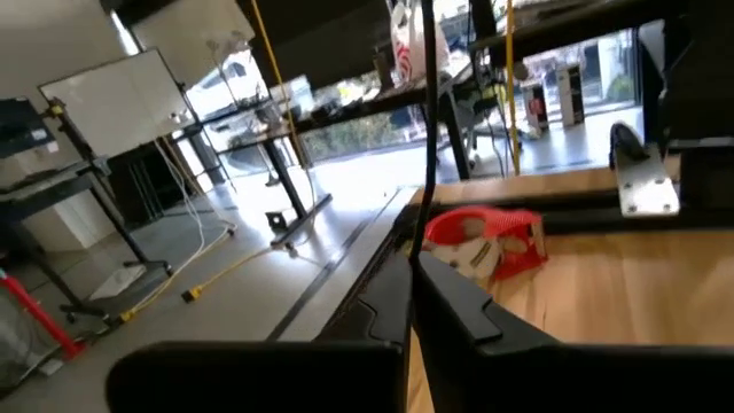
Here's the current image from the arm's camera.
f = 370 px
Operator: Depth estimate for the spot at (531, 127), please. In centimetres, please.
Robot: About 294.4 centimetres
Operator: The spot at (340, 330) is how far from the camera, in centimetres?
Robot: About 6.2 centimetres
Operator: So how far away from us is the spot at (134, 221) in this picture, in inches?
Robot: About 158.5 inches
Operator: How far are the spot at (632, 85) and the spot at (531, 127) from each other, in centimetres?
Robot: About 77.1 centimetres
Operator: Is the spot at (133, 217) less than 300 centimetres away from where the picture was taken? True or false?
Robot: False
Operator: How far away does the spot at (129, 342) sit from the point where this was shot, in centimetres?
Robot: About 221.5 centimetres
